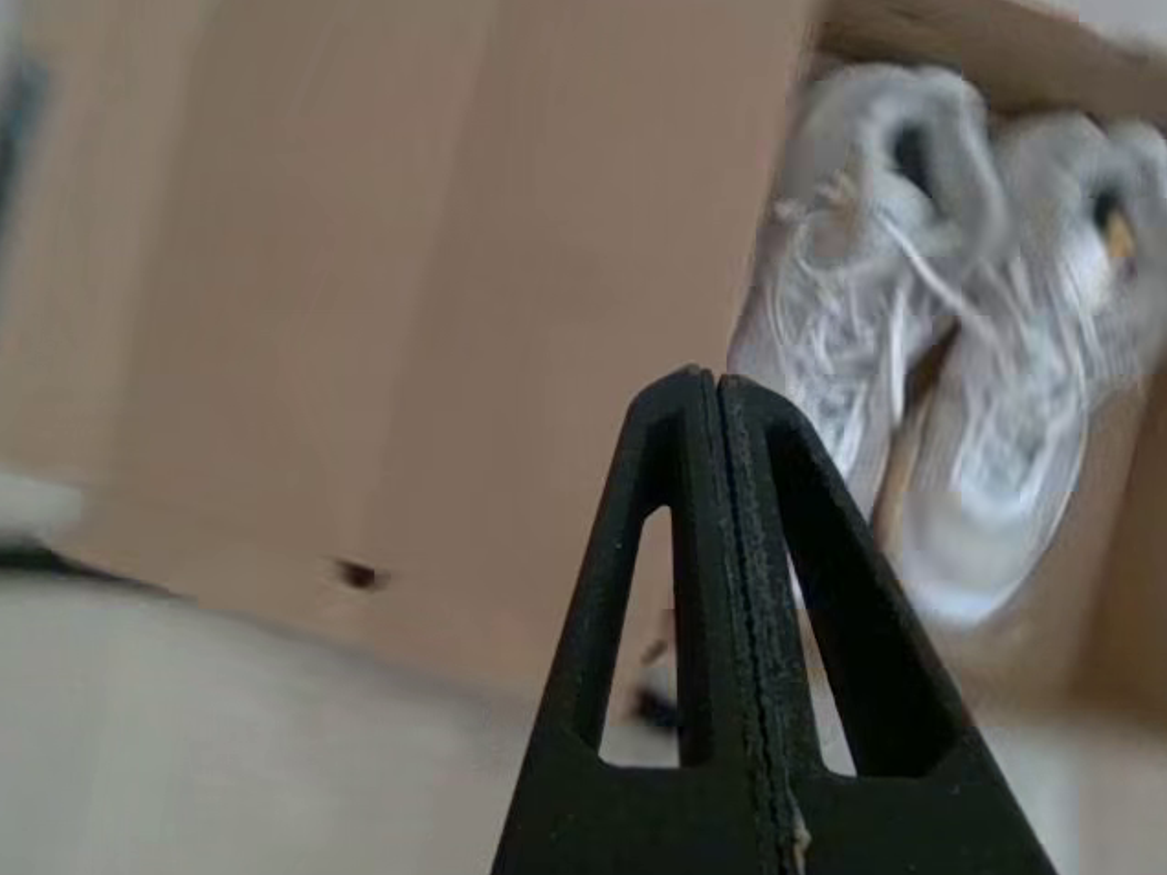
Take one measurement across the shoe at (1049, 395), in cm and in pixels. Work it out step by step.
Physical size ~ 28.4 cm
Opposite edges: (975, 624), (1138, 125)
Size in the image = sqrt((1138 - 975)**2 + (624 - 125)**2) = 525 px
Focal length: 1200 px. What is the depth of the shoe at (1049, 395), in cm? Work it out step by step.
Distance from the camera = focal length * physical size / size in the image = 1200 * 28.4 / 525 = 64.9 cm
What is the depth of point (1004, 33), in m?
0.624
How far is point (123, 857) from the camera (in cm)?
67.4
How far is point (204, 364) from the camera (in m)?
0.646
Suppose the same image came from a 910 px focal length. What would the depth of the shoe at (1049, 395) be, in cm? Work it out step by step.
Distance from the camera = focal length * physical size / size in the image = 910 * 28.4 / 525 = 49.2 cm
